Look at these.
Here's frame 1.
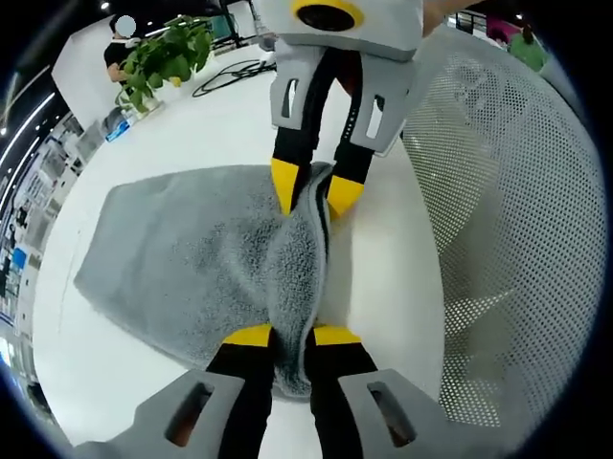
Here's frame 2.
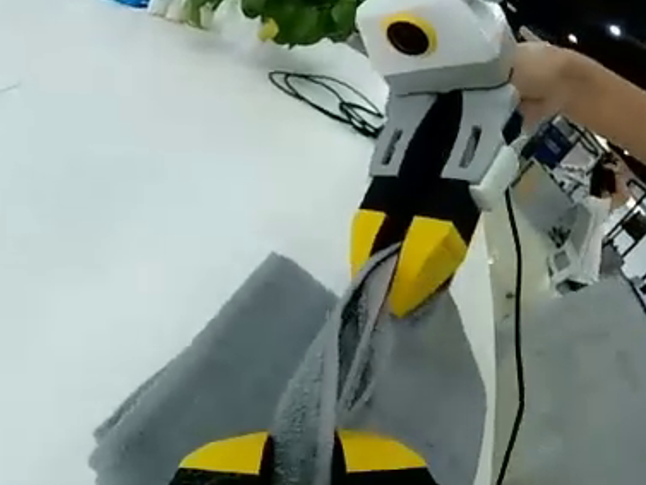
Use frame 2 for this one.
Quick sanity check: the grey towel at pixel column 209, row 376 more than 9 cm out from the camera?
yes

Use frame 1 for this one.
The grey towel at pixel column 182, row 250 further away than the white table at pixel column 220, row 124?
no

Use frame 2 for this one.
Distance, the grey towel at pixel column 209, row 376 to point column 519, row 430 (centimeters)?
They're about 28.0 cm apart.

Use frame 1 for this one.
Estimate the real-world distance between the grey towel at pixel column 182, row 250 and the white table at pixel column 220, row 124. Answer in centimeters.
About 23.6 cm, straight-line.

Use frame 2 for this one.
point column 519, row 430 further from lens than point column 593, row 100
yes

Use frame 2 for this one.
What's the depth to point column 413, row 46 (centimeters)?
Estimated at 16.8 cm.

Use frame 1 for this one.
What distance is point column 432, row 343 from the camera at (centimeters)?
Roughly 10.0 cm.

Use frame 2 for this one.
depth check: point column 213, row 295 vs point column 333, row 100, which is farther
It's point column 333, row 100.

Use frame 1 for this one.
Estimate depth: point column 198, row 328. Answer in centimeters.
The camera is 11.2 cm from point column 198, row 328.

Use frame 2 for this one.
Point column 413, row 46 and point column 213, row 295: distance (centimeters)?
Looks like 18.6 cm.

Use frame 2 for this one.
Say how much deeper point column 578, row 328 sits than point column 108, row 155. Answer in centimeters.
Estimated 6.4 cm.

